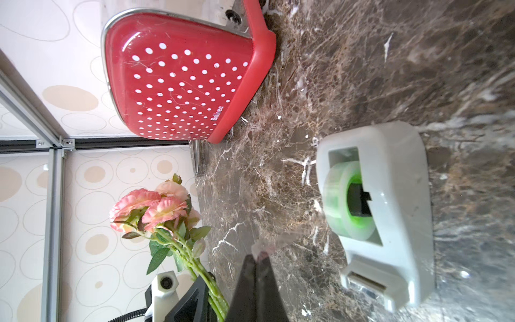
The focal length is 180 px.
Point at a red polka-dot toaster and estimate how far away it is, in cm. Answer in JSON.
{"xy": [186, 70], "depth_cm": 21.6}
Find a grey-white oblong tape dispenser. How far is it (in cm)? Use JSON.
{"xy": [371, 160], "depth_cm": 11.4}
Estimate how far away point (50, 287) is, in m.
0.499
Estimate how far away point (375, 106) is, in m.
0.150
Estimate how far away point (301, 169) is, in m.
0.227
